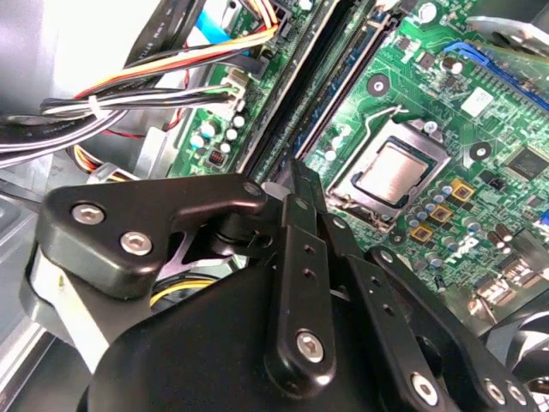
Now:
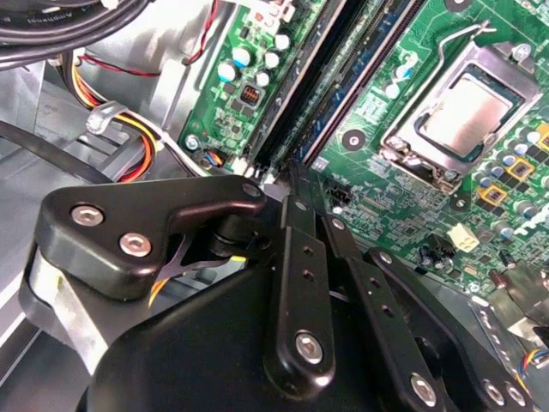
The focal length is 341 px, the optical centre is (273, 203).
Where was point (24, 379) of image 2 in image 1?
[36, 386]
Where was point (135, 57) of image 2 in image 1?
[125, 122]
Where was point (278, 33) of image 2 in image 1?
[235, 115]
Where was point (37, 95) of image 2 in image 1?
[47, 170]
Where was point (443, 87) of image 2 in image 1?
[371, 152]
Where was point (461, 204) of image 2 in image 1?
[397, 239]
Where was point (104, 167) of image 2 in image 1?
hidden
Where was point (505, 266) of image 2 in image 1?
[438, 289]
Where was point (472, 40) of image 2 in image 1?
[390, 118]
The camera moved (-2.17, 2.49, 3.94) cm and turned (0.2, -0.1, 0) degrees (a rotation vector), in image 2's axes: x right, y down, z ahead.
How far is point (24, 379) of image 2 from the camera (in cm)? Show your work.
Same point in image 1: (36, 386)
Lens distortion: small
Corrected for the turn = (36, 386) rotated by (-0.2, 0.1, 0) degrees = (36, 387)
Disparity in x = 36 − 24 = 12 px
Pixels from centre = 36 − 273 = -237 px
Depth = (focal length × move right − pixels from centre × move ahead) ÷ disparity = (341 × (-2.17) − (-237) × 3.94) ÷ 12 = (-739.97 − (-933.78)) ÷ 12 = 193.81 ÷ 12 = 16.2 cm
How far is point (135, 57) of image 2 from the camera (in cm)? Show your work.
Same point in image 1: (125, 122)
Lens distortion: small
Corrected for the turn = (125, 122) rotated by (-0.2, 0.1, 0) degrees = (126, 123)
Disparity in y = 123 − 57 = 66 px
Pixels from centre = 123 − 203 = -80 px
Depth = (focal length × move down − pixels from centre × move ahead) ÷ disparity = (341 × 2.49 − (-80) × 3.94) ÷ 66 = (849.09 − (-315.2)) ÷ 66 = 1164.29 ÷ 66 = 17.6 cm
